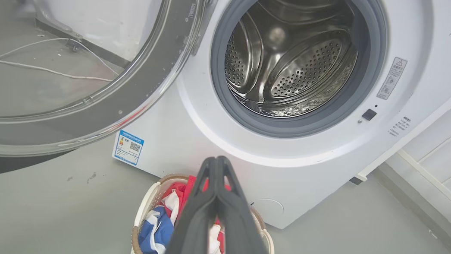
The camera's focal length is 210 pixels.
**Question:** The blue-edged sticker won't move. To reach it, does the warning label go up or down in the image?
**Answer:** down

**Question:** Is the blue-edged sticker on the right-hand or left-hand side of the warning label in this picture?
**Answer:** left

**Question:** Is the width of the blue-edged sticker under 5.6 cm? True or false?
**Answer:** false

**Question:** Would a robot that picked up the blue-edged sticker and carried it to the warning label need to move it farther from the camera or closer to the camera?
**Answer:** closer

